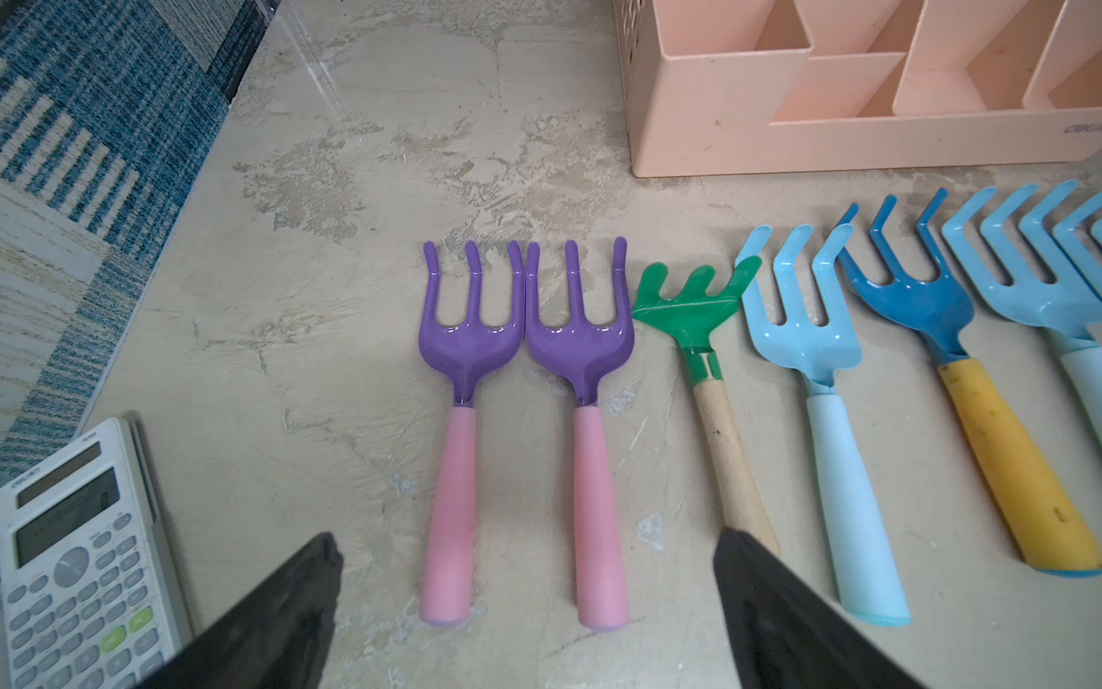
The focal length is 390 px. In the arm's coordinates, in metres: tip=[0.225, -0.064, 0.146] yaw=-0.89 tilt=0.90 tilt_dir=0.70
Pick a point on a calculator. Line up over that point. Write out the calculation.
Calculator: pixel (93, 601)
Spot straight below the gripper: (544, 536)
Offset right in the image ≈ -0.242 m
Offset up in the image ≈ -0.029 m
Image right, in the arm's axes = (cos(yaw), sin(yaw)) = (cos(-0.89), sin(-0.89)) = (0.629, -0.777)
Image up, in the arm's axes = (-sin(yaw), cos(yaw)) = (0.777, 0.629)
Move = offset right · image right + offset up · image up = -0.242 · (0.629, -0.777) + (-0.029) · (0.777, 0.629) = (-0.175, 0.170) m
Goal = tip + move = (0.225, -0.064) + (-0.175, 0.170) = (0.050, 0.106) m
Length of the move = √((-0.175)² + 0.170²) = 0.244 m
Lined up to begin with (within 0.02 m)? 0.244 ≥ 0.02, so no
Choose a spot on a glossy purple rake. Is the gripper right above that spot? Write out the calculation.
Glossy purple rake: pixel (465, 350)
Spot straight below the gripper: (544, 536)
Offset right in the image ≈ -0.051 m
Offset up in the image ≈ 0.104 m
Image right, in the arm's axes = (cos(yaw), sin(yaw)) = (cos(-0.89), sin(-0.89)) = (0.629, -0.777)
Image up, in the arm's axes = (-sin(yaw), cos(yaw)) = (0.777, 0.629)
Move = offset right · image right + offset up · image up = -0.051 · (0.629, -0.777) + 0.104 · (0.777, 0.629) = (0.049, 0.105) m
Goal = tip + move = (0.225, -0.064) + (0.049, 0.105) = (0.274, 0.041) m
Length of the move = √(0.049² + 0.105²) = 0.116 m
Lined up (within 0.02 m)? 0.116 ≥ 0.02, so no
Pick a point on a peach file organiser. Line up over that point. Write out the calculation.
Peach file organiser: pixel (763, 84)
Spot straight below the gripper: (544, 536)
Offset right in the image ≈ 0.137 m
Offset up in the image ≈ 0.229 m
Image right, in the arm's axes = (cos(yaw), sin(yaw)) = (cos(-0.89), sin(-0.89)) = (0.629, -0.777)
Image up, in the arm's axes = (-sin(yaw), cos(yaw)) = (0.777, 0.629)
Move = offset right · image right + offset up · image up = 0.137 · (0.629, -0.777) + 0.229 · (0.777, 0.629) = (0.264, 0.038) m
Goal = tip + move = (0.225, -0.064) + (0.264, 0.038) = (0.489, -0.026) m
Length of the move = √(0.264² + 0.038²) = 0.267 m
Lined up to begin with (within 0.02 m)? 0.267 ≥ 0.02, so no
